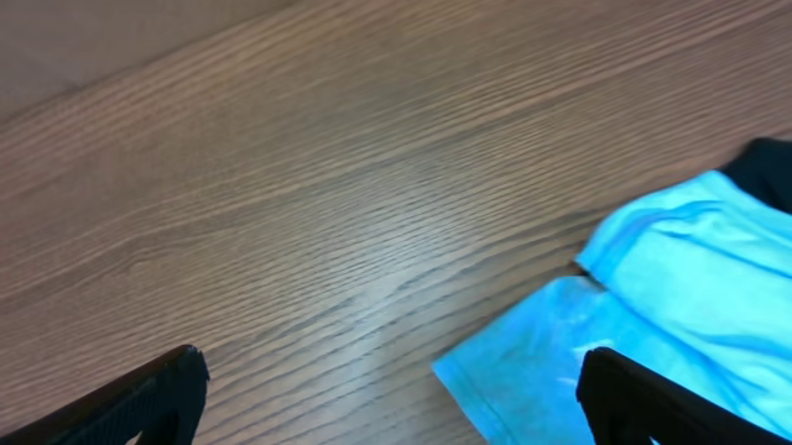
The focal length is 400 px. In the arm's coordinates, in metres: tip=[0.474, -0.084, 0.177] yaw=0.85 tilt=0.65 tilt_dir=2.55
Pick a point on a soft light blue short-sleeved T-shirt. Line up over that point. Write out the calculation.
Soft light blue short-sleeved T-shirt: at (670, 308)
Spot straight below the gripper: (419, 330)
Error right in the image ≈ 0.149 m
Error up in the image ≈ 0.015 m
Image right, in the arm's axes = (cos(yaw), sin(yaw)) = (cos(0.85), sin(0.85)) = (0.660, 0.751)
Image up, in the arm's axes = (-sin(yaw), cos(yaw)) = (-0.751, 0.660)
Move = error right × image right + error up × image up = 0.149 × (0.660, 0.751) + 0.015 × (-0.751, 0.660) = (0.087, 0.122) m
New position = tip + move = (0.474, -0.084) + (0.087, 0.122) = (0.561, 0.038) m
Distance to move = √(0.087² + 0.122²) = 0.150 m
Already lined up (within 0.02 m)? 0.150 ≥ 0.02, so no
